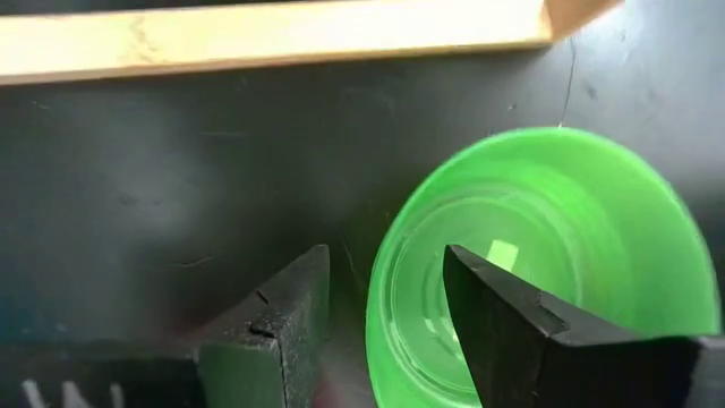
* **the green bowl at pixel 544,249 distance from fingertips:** 8.1 centimetres
